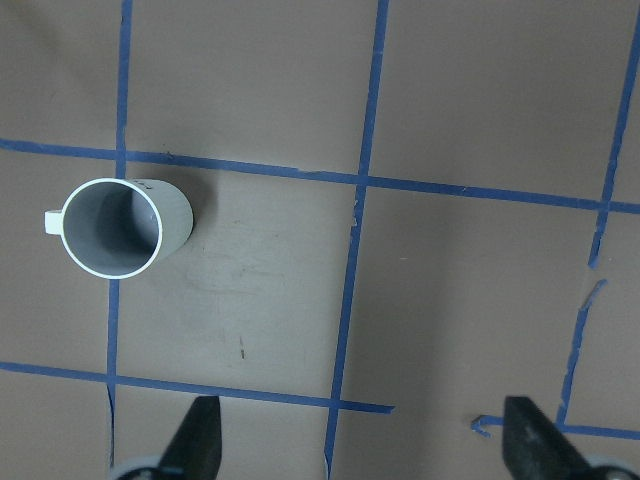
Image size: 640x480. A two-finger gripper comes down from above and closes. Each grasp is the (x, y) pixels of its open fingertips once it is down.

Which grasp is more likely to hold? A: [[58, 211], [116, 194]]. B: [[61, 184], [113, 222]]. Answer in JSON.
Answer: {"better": "B", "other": "slips"}

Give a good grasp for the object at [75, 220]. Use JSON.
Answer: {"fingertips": [[100, 177], [134, 276]]}

